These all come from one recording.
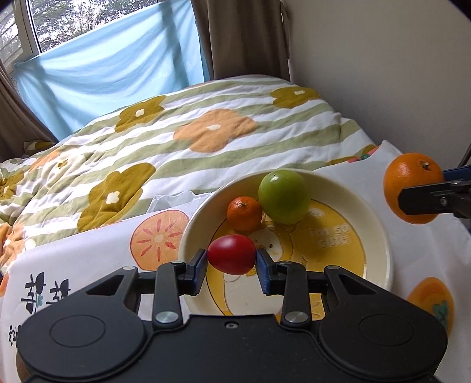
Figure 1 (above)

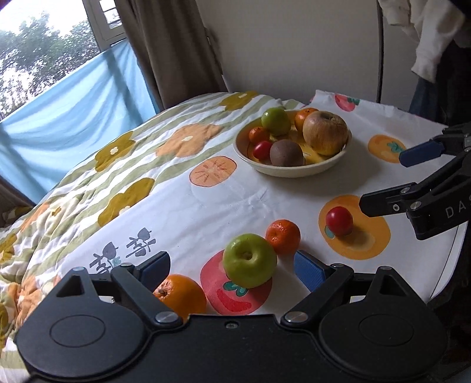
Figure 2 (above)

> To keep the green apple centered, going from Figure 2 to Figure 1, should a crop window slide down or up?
Up.
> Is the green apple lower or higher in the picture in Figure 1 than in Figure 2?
Higher.
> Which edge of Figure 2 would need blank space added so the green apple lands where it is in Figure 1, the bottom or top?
Bottom.
